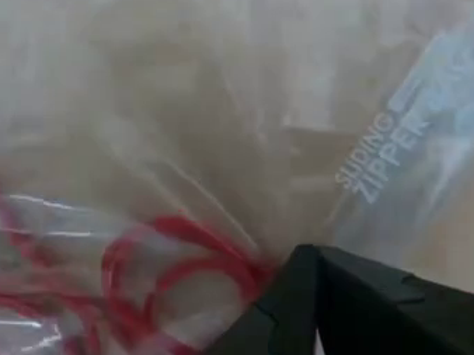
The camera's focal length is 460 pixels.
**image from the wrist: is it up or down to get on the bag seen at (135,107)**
up

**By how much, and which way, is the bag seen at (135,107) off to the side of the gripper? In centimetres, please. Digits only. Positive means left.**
4.0

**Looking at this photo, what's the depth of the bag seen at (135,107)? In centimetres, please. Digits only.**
10.0

